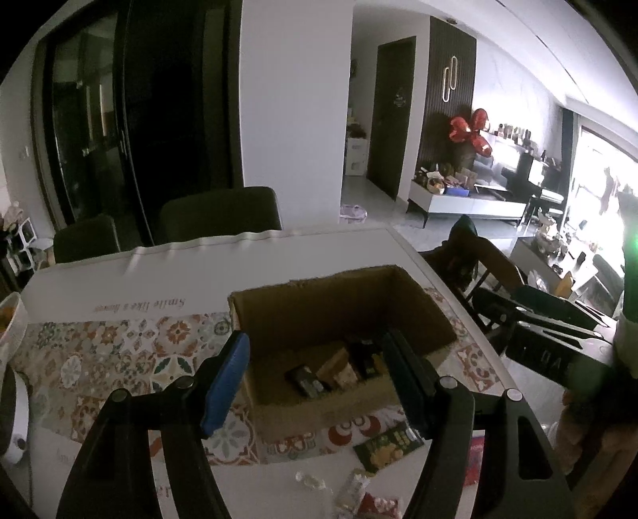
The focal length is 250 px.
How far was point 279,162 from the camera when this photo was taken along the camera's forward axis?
1263 millimetres

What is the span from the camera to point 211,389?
7.5 cm

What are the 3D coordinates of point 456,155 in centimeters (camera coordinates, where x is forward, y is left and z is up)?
(213.0, -152.5, 125.6)

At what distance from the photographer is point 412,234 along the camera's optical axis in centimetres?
218.3

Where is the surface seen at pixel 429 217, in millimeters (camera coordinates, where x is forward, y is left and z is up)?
(2350, -1196, 573)

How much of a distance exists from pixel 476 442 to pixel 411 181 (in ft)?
8.249

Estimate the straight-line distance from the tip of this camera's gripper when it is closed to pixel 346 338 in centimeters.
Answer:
27.3

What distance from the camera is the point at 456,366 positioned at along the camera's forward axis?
359 mm

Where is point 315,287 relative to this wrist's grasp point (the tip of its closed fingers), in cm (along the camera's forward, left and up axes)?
(17.4, 0.1, 1.5)

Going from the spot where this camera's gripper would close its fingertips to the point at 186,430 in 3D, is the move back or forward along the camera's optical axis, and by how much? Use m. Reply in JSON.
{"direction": "back", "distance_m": 0.074}

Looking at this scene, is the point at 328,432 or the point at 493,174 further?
the point at 493,174

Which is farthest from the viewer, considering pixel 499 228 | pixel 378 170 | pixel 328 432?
pixel 378 170

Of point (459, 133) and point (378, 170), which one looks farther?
point (378, 170)

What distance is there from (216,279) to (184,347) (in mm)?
187

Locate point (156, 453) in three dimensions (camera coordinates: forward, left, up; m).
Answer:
(0.220, 0.228, -0.258)

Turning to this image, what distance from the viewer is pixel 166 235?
0.625 metres

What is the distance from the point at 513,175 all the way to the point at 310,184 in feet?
10.448

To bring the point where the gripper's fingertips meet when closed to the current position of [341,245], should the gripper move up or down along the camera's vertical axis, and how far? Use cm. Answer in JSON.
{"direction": "up", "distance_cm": 10.3}

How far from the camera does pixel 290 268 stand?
0.559 meters

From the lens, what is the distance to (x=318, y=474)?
0.768ft

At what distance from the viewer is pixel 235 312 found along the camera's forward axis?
10.43 inches

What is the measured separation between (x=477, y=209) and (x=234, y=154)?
252.2 centimetres

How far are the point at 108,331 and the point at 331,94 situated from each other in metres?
1.392

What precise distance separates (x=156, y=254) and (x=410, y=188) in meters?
2.435

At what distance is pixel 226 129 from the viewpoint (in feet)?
3.783

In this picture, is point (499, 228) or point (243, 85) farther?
point (499, 228)

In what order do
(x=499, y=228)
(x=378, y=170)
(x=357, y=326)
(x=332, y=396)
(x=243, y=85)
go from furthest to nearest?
1. (x=378, y=170)
2. (x=499, y=228)
3. (x=243, y=85)
4. (x=357, y=326)
5. (x=332, y=396)
